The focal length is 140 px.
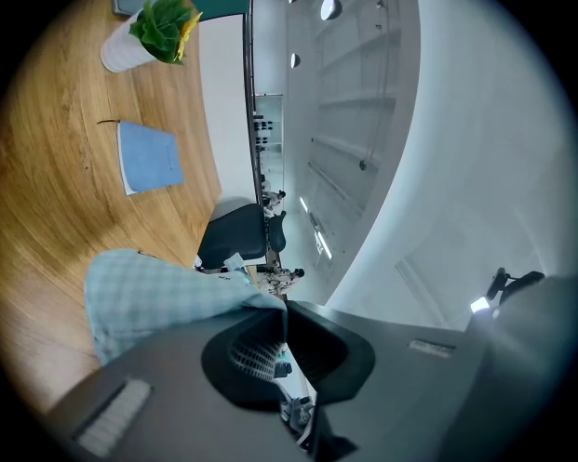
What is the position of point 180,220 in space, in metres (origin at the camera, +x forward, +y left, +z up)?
(0.365, 0.335, 0.032)

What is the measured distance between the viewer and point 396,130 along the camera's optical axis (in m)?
0.893

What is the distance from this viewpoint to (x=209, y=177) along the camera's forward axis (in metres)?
0.614

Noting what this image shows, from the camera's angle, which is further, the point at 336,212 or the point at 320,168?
the point at 320,168

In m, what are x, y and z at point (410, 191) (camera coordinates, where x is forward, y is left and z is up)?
(1.272, -1.381, 0.441)

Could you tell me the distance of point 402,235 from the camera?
1.850m

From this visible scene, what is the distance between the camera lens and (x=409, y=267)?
2.114 metres

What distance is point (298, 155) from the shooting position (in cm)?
538.4

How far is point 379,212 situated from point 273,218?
1.151 meters

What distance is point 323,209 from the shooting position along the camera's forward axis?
4.996m

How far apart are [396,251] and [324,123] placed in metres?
4.605

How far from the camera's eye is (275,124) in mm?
4615

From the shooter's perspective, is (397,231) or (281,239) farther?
(397,231)

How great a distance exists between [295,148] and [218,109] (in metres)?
5.478

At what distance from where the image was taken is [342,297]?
295.0cm

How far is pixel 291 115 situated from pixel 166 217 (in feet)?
19.167

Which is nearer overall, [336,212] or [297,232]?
[336,212]
